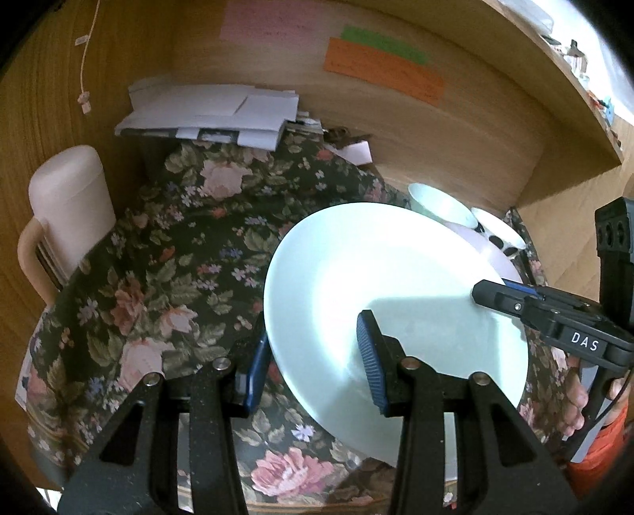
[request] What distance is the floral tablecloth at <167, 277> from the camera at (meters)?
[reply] 0.204
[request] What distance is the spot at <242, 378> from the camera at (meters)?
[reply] 0.073
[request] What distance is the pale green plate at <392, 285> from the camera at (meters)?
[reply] 0.155
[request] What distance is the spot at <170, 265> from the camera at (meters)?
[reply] 0.216
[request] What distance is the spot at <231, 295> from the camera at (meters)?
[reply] 0.209
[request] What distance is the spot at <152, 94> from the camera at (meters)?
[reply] 0.227
